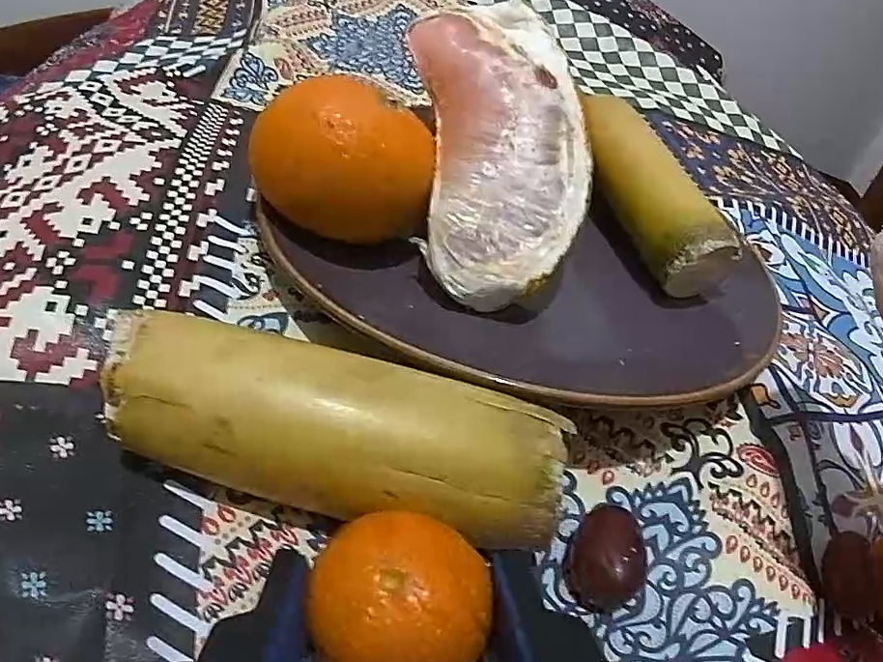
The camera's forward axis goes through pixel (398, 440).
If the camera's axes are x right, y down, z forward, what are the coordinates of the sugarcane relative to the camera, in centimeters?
[-1.4, 0.4, 12.0]
